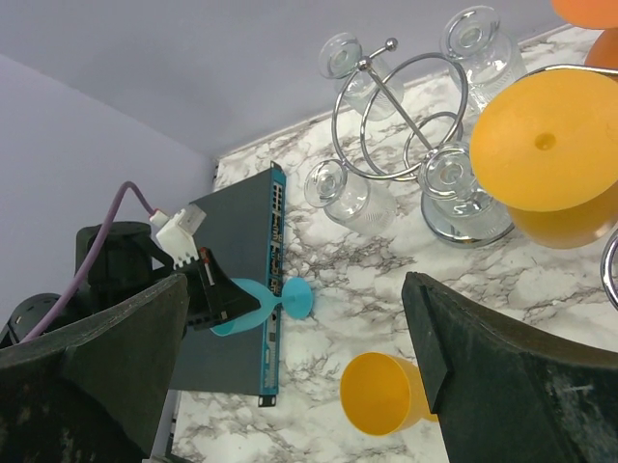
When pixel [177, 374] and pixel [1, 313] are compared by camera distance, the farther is pixel [177, 374].
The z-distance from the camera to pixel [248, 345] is sixty-nine centimetres.
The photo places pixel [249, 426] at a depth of sixty-nine centimetres.
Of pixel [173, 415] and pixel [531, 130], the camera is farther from pixel [173, 415].
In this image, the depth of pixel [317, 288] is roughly sixty-nine centimetres.
